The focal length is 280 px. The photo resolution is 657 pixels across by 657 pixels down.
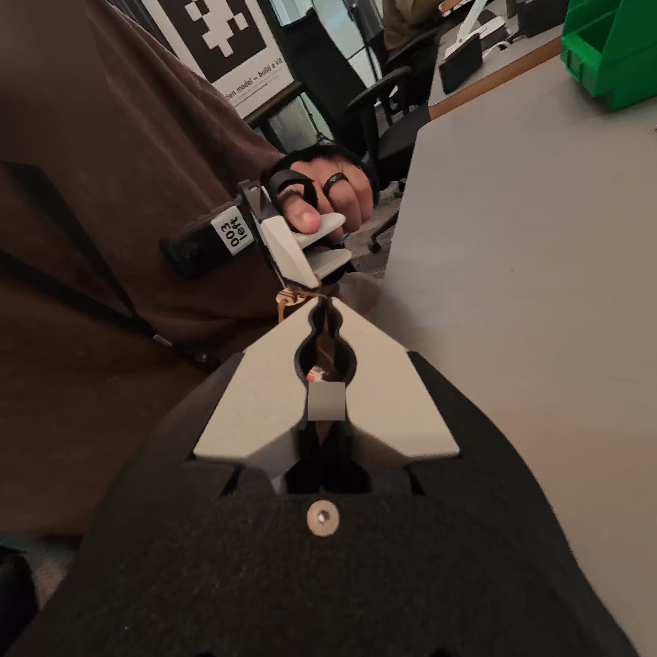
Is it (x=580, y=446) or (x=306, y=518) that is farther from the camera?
(x=580, y=446)

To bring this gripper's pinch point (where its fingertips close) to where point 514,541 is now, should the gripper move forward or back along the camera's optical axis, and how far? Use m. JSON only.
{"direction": "back", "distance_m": 0.102}

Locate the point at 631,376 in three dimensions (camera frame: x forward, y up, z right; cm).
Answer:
(15.7, -2.7, 17.3)

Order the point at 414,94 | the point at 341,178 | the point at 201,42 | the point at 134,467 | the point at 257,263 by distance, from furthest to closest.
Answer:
the point at 414,94, the point at 201,42, the point at 257,263, the point at 341,178, the point at 134,467

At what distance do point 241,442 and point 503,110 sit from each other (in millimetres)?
655

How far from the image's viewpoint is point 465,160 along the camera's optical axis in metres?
0.426

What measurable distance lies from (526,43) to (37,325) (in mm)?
944

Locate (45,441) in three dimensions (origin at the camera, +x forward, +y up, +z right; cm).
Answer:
(19.4, -7.9, -19.9)

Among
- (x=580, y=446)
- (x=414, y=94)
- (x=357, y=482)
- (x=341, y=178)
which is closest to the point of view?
(x=580, y=446)

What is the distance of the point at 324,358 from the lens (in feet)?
0.500

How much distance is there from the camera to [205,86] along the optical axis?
335 millimetres

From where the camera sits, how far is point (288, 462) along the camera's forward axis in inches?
2.83

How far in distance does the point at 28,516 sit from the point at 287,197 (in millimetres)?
290

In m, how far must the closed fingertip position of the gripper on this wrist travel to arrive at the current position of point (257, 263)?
0.209

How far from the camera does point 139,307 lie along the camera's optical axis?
9.84 inches

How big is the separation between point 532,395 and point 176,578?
204 mm

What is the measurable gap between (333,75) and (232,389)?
1.557 metres

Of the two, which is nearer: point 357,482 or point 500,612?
point 500,612

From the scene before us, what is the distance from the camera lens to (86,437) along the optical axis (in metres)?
0.209

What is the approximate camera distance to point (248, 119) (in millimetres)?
550

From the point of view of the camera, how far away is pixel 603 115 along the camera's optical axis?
1.061 feet

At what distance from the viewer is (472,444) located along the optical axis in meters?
0.066

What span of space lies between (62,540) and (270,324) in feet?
0.826

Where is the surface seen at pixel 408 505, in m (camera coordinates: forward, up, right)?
(0.051, -0.033, 0.015)

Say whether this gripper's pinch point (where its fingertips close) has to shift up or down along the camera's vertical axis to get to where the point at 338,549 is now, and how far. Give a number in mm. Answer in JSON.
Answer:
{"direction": "down", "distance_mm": 52}

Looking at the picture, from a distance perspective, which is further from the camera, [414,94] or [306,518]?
[414,94]

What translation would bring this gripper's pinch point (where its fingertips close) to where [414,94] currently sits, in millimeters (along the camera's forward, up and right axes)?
(1492, 1380, 514)
